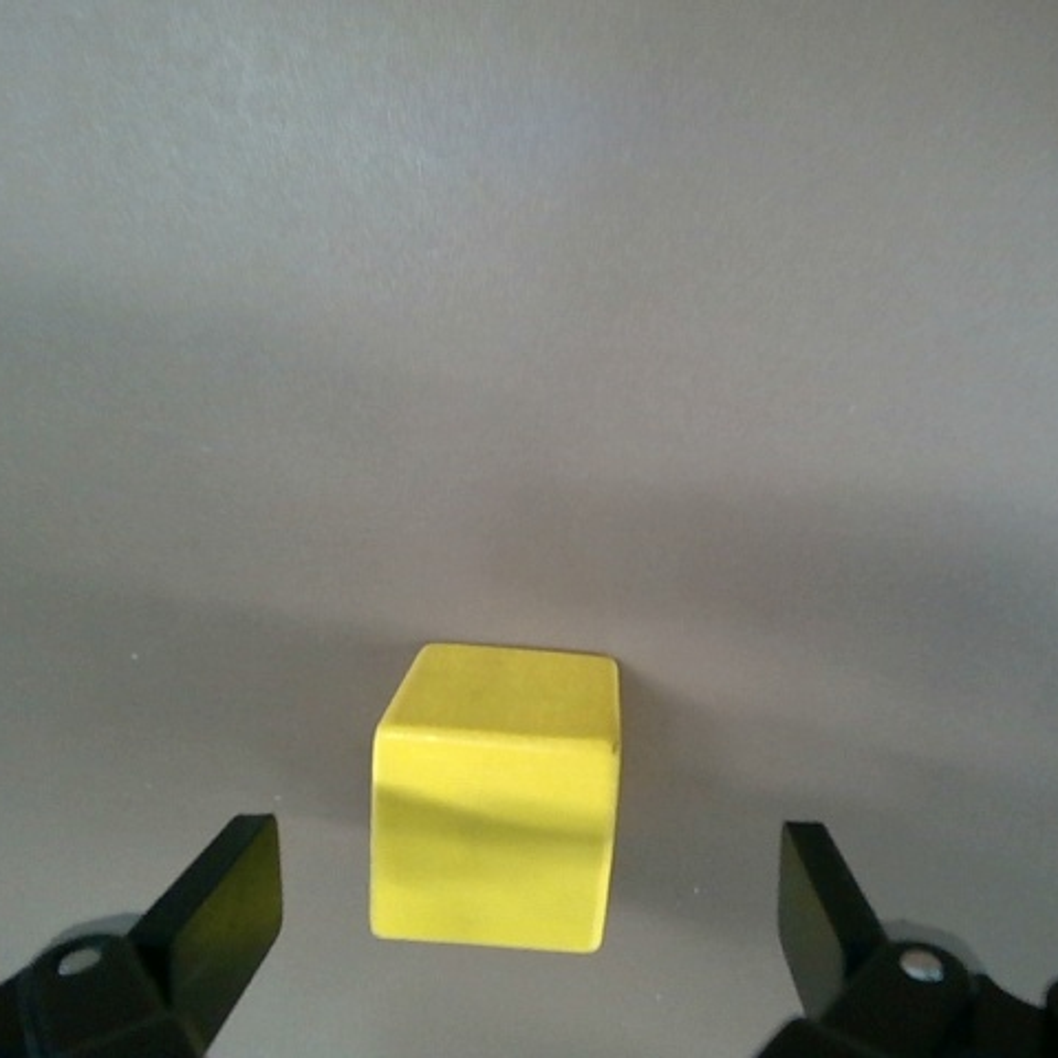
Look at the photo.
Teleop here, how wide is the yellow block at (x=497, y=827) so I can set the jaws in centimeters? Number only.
5.0

